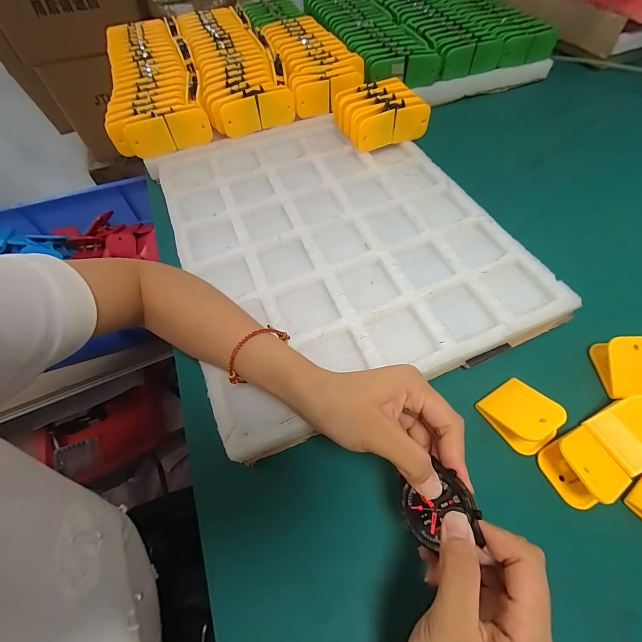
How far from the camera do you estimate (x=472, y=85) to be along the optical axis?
0.576 metres

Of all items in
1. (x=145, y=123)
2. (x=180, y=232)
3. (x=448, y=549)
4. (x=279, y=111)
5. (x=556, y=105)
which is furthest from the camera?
(x=556, y=105)

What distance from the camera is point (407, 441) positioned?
198mm

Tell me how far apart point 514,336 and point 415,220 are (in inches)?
6.82

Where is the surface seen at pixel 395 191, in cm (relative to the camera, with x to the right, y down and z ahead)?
(9.8, -17.2, 42.7)

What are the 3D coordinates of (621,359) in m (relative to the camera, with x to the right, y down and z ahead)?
(0.276, 0.035, 0.297)

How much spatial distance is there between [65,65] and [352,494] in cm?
189.3

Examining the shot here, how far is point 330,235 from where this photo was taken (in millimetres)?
393

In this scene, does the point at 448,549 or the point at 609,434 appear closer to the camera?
the point at 448,549

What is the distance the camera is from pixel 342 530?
25.9cm

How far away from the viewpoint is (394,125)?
0.451 meters

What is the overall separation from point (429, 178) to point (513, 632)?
0.438 meters

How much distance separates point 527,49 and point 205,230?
0.651 m

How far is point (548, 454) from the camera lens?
0.895ft

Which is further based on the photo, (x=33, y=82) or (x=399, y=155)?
(x=33, y=82)

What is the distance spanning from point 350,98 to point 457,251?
287mm

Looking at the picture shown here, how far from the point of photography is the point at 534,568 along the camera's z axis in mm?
171

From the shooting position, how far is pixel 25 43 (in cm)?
124.4

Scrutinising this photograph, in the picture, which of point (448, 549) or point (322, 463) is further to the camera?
point (322, 463)

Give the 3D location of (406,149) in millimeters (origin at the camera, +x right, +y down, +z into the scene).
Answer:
(123, -248, 465)

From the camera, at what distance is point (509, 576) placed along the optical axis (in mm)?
176

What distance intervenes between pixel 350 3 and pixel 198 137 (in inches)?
18.56

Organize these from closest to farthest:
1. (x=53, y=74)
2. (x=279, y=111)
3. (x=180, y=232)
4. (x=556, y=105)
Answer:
(x=180, y=232) → (x=279, y=111) → (x=556, y=105) → (x=53, y=74)
